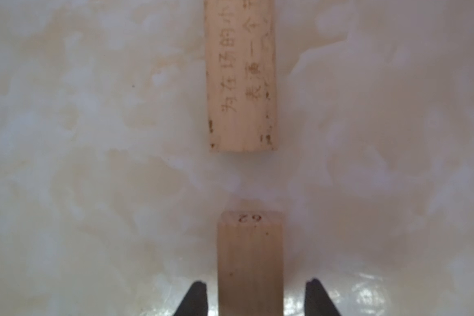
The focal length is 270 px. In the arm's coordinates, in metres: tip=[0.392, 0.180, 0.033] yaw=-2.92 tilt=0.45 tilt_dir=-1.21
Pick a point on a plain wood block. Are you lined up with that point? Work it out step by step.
Plain wood block: pixel (250, 248)
Going straight down, the gripper lands at: (252, 294)
Gap right in the picture ≈ -0.002 m
Gap up in the picture ≈ 0.015 m
Picture right, in the arm's axes = (cos(yaw), sin(yaw)) = (cos(-2.92), sin(-2.92)) = (-0.976, -0.220)
Picture up, in the arm's axes = (-sin(yaw), cos(yaw)) = (0.220, -0.976)
Move = gap right × picture right + gap up × picture up = -0.002 × (-0.976, -0.220) + 0.015 × (0.220, -0.976) = (0.005, -0.014) m
Goal = tip + move = (0.392, 0.180) + (0.005, -0.014) = (0.397, 0.166) m
Distance to move = √(0.005² + (-0.014)²) = 0.015 m
Lined up (within 0.02 m)? 0.015 < 0.02, so yes
